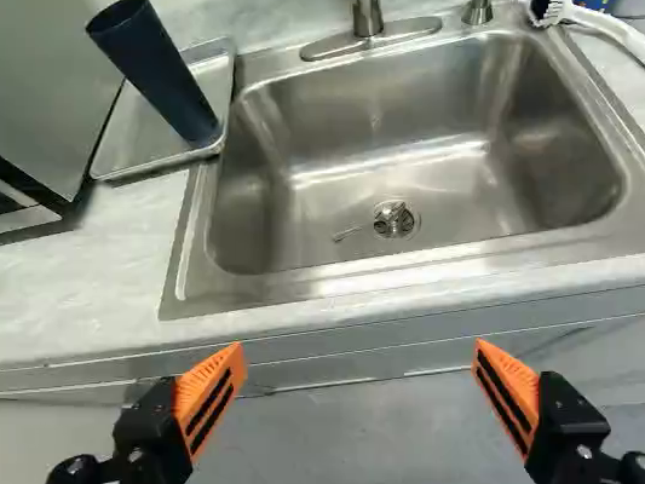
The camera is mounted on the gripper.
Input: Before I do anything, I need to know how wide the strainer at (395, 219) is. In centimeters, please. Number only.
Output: 8
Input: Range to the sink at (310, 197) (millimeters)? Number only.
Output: 663
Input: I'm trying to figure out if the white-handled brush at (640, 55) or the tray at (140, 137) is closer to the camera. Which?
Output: white-handled brush
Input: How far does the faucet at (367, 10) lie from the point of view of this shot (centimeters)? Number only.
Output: 47
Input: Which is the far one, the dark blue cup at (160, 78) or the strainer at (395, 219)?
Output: strainer
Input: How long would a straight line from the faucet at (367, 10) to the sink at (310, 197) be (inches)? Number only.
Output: 13
